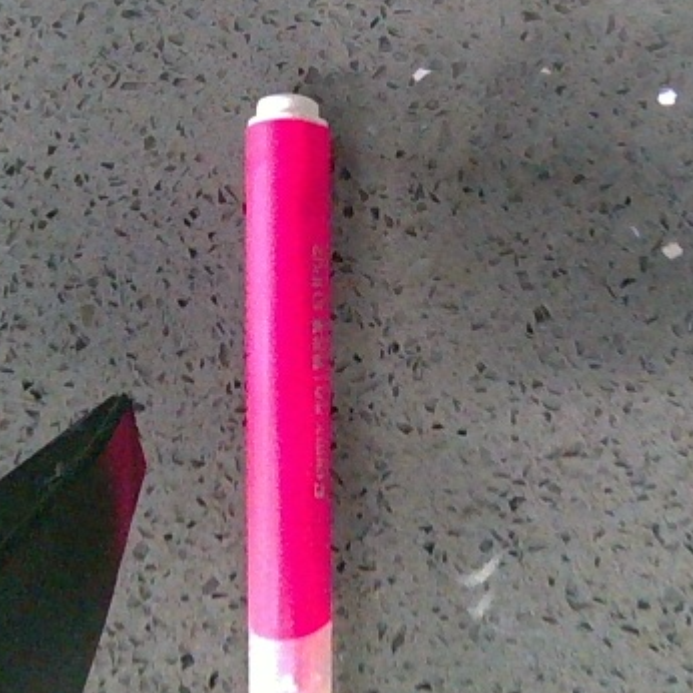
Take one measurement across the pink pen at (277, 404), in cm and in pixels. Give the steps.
True span ≈ 1.4 cm
Edges: (247, 404), (329, 404)
Apparent span = 329 − 247 = 82 px
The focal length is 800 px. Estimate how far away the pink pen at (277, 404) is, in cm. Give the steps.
Depth = focal length × true span / apparent span = 800 × 1.4 / 82 = 13.7 cm
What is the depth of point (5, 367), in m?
0.153
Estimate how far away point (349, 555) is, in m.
0.149
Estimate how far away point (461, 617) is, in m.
0.147
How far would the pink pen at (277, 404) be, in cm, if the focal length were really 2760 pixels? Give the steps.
Depth = focal length × true span / apparent span = 2760 × 1.4 / 82 = 47.1 cm
